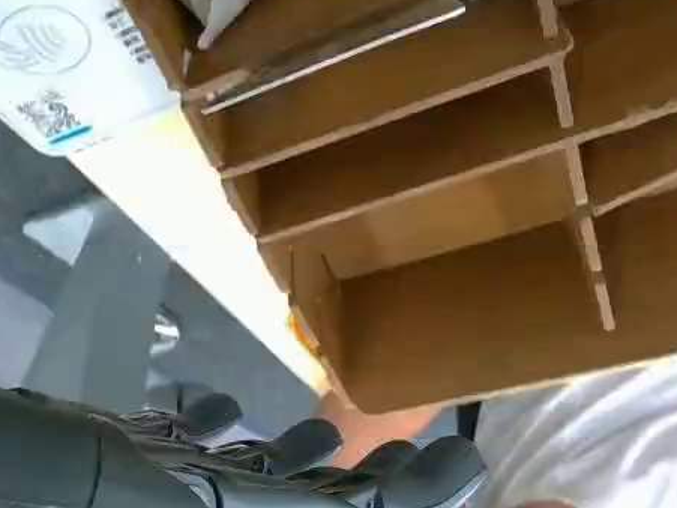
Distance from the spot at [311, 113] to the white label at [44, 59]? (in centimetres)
~10.7 centimetres
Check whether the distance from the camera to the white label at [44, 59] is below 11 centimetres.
no
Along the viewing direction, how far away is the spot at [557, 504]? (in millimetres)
That's 703 millimetres.
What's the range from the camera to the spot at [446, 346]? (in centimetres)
Depth: 24.8 centimetres.
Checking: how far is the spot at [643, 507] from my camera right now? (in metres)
0.695 metres.
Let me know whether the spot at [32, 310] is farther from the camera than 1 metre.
yes
